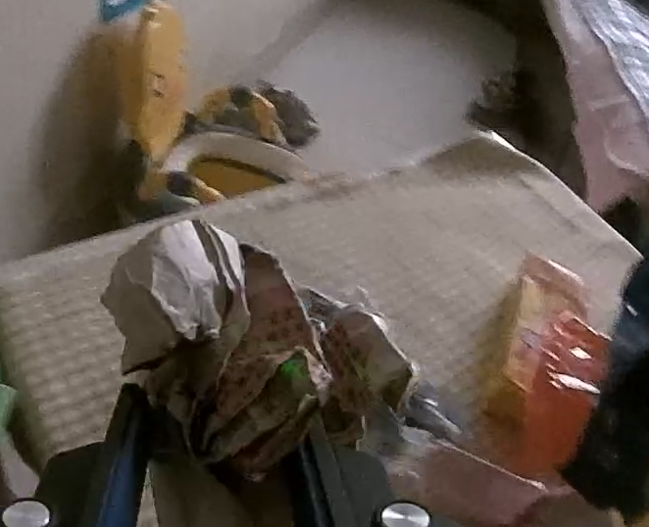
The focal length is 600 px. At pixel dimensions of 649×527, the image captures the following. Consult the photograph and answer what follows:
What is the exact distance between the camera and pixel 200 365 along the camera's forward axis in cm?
10.4

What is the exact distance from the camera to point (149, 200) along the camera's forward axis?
84.3 centimetres

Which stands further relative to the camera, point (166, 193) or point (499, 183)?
point (166, 193)

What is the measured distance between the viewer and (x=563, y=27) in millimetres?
1302

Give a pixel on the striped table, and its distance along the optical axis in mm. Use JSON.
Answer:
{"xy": [462, 205], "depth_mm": 523}

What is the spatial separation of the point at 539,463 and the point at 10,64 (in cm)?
65.8

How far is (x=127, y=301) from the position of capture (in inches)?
4.08

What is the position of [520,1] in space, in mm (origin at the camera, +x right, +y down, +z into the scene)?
(883, -1107, 2341)

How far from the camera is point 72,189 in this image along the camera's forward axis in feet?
2.802

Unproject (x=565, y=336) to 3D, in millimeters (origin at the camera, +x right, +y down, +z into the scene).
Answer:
(151, 44, 353)

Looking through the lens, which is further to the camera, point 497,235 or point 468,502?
point 497,235

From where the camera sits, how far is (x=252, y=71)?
4.753ft

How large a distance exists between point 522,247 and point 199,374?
44.6 cm

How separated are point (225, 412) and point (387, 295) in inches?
12.89

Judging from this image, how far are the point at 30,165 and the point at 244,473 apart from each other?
744mm

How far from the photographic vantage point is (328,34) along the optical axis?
1.856m

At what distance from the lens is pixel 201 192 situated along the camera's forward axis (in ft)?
2.629

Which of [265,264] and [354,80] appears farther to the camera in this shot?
[354,80]
